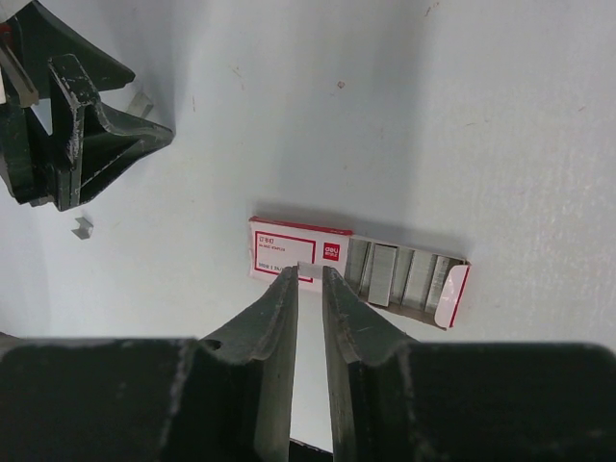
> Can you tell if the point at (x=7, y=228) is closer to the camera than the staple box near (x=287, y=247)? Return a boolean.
False
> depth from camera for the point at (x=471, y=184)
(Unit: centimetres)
I'd estimate 19.3 centimetres.
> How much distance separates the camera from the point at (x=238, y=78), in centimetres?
23.3 centimetres.
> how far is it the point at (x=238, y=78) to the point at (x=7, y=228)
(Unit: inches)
About 11.7 inches apart.
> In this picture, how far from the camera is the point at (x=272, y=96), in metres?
Its depth is about 0.227 metres.
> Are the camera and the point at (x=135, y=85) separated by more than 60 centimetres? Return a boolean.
False
